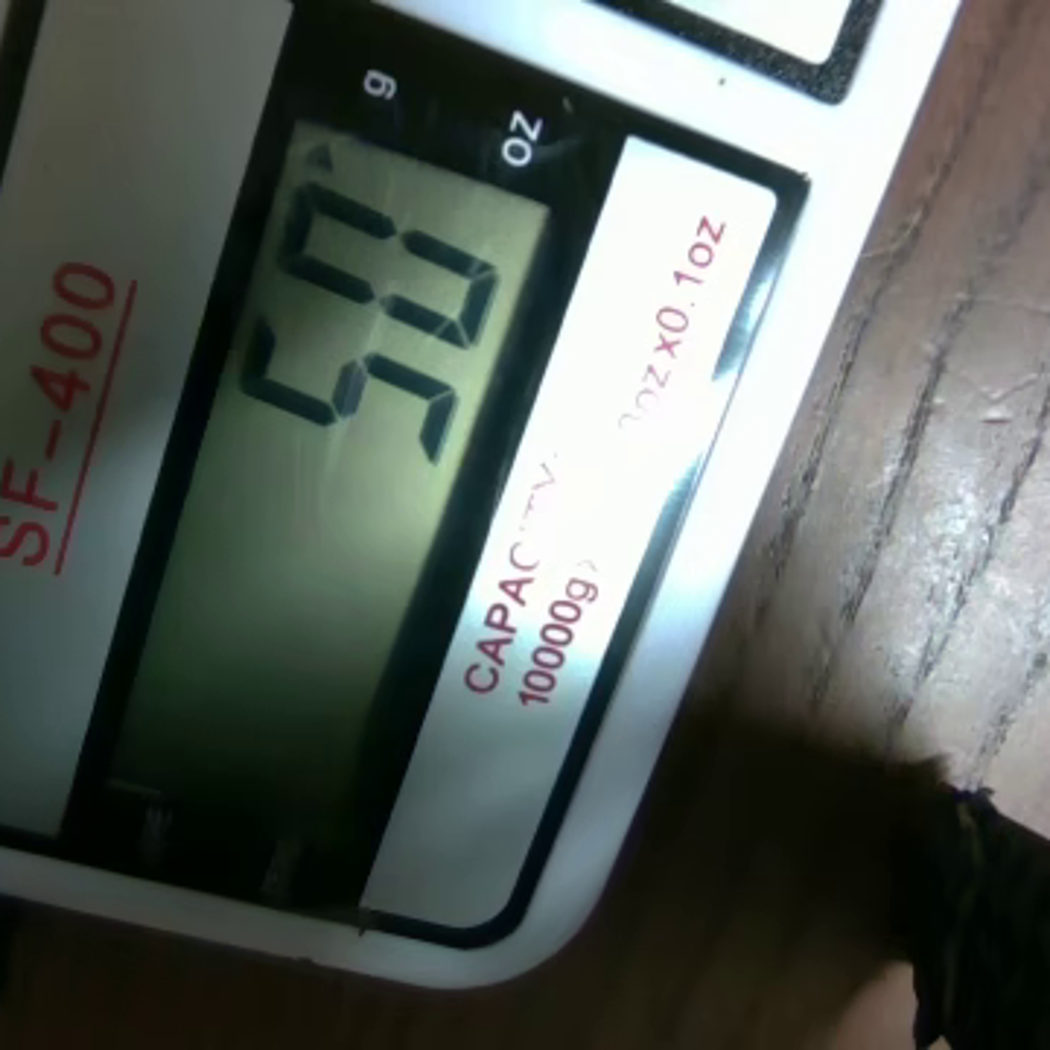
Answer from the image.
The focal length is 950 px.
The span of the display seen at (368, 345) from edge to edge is 2 centimeters.
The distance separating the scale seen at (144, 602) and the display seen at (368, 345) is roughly 3 centimeters.
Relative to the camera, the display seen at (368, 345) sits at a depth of 7 centimeters.
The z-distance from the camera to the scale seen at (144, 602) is 7 centimeters.
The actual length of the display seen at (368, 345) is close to 5 centimeters.
